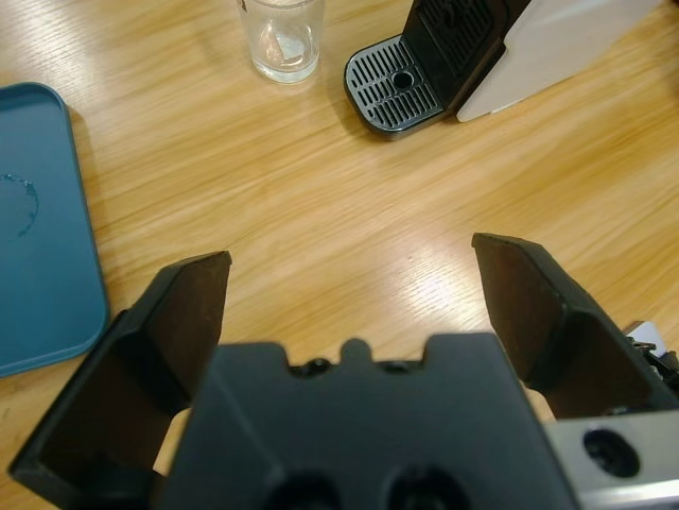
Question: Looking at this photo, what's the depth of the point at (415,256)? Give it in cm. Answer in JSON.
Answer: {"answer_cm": 30.5}

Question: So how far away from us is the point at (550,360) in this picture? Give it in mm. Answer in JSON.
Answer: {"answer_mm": 81}

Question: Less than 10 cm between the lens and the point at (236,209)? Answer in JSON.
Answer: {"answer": false}

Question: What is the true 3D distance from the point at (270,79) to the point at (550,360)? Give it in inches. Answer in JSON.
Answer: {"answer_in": 12.9}

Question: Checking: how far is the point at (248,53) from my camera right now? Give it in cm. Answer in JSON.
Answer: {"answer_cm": 30.0}

